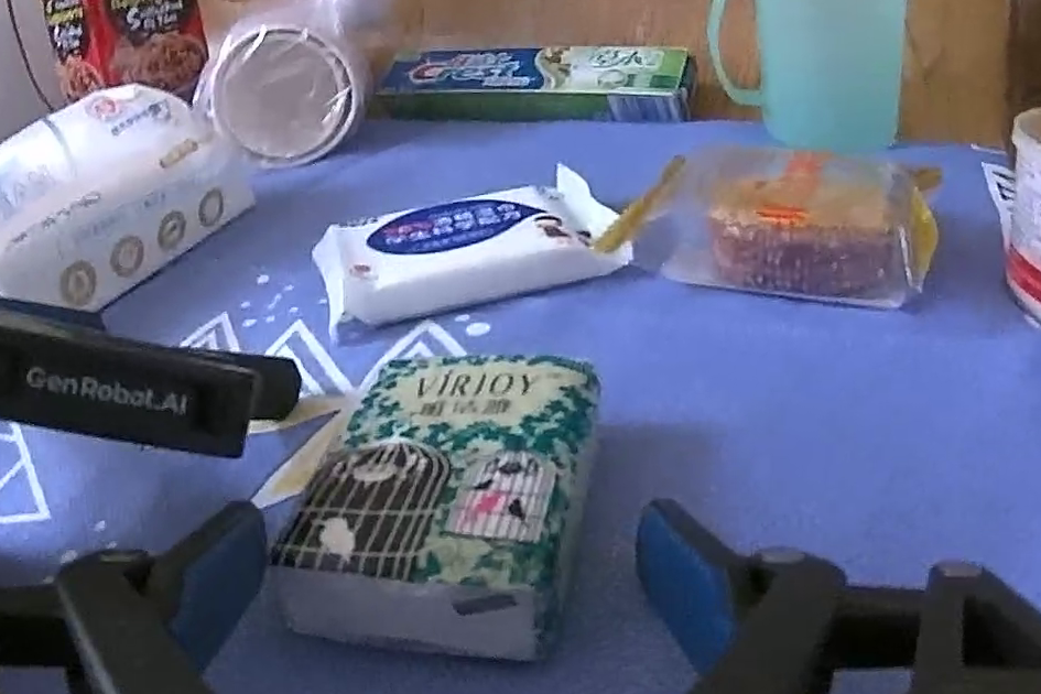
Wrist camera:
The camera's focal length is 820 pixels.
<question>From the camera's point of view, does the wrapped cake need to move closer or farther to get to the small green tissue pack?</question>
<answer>closer</answer>
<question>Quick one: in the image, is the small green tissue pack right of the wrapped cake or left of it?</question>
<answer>left</answer>
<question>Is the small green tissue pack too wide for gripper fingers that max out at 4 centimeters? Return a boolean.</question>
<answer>true</answer>
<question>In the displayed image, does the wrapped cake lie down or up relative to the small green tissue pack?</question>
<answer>up</answer>
